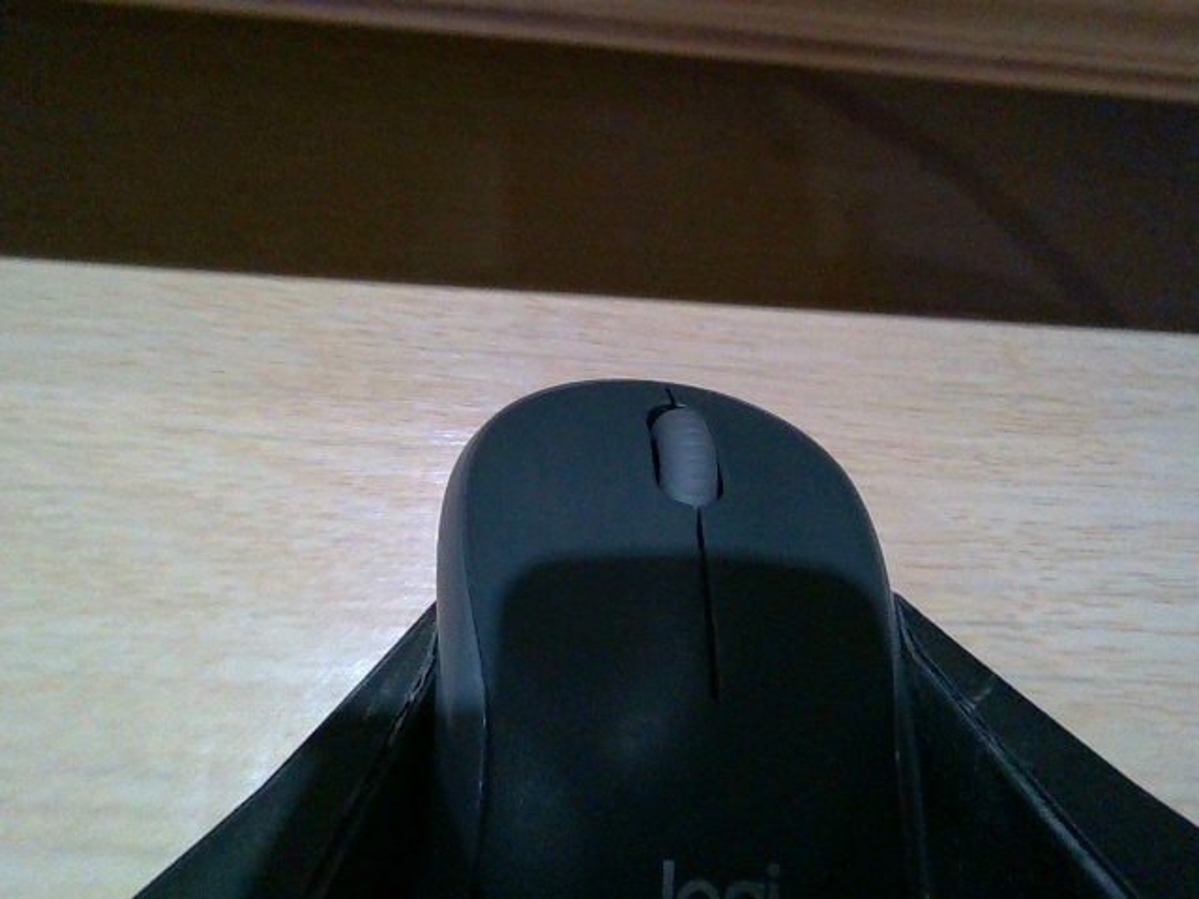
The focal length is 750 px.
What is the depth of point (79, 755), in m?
0.106
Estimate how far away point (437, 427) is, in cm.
13.8
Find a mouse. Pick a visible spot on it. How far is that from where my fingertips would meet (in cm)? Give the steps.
Where the fingertips would meet: pixel (658, 626), depth ≈ 10.0 cm
Mouse: pixel (671, 716), depth ≈ 7.6 cm
Ahead = object depth − fingertip depth = 7.6 − 10.0 = -2.4 cm
Right of the fingertips ≈ -0.1 cm
Down from the fingertips ≈ 0.4 cm
Total distance = √(ahead² + right² + down²) = √((-2.4)² + (-0.1)² + 0.4²) = 2.4 cm
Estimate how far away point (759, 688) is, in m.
0.079
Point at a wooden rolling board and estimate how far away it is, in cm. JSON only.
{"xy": [231, 448], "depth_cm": 13.2}
